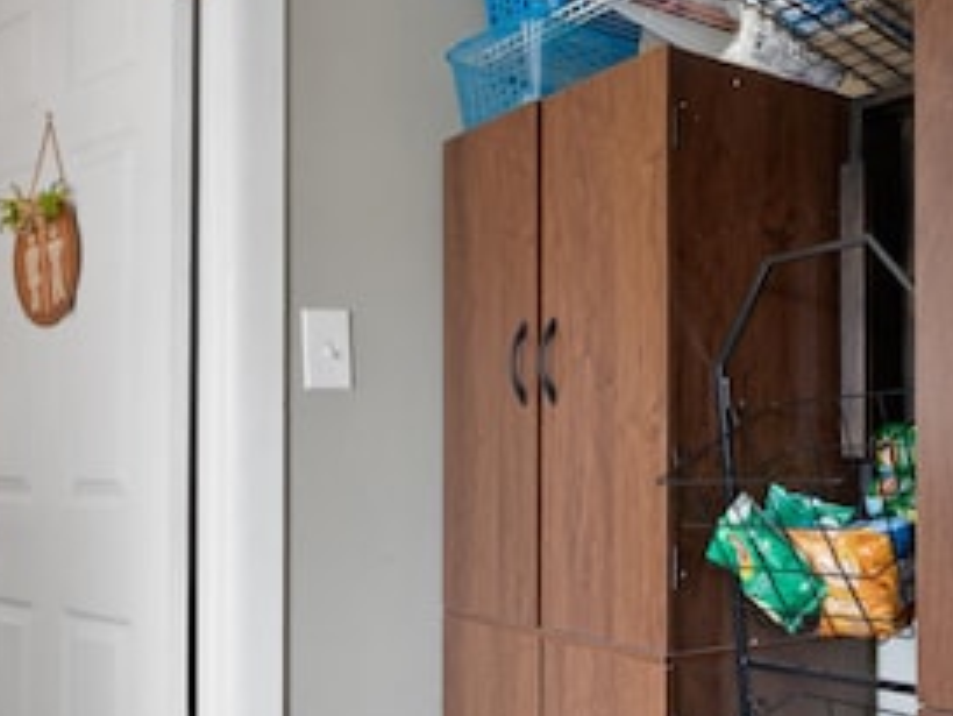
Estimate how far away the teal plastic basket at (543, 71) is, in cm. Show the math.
Edges: (456, 100), (634, 24)
Physical span ≈ 31.8 cm
Apparent span = sqrt((634 - 456)^2 + (100 - 24)^2) = 194 px
Focal length ≈ 1190 px
Depth = focal length * physical span / apparent span = 1190 * 31.8 / 194 = 195.1 cm
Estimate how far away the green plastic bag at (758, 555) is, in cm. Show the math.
Edges: (719, 515), (817, 619)
Physical span ≈ 17.1 cm
Apparent span = sqrt((817 - 719)^2 + (619 - 515)^2) = 143 px
Depth = focal length * physical span / apparent span = 1190 * 17.1 / 143 = 142.3 cm
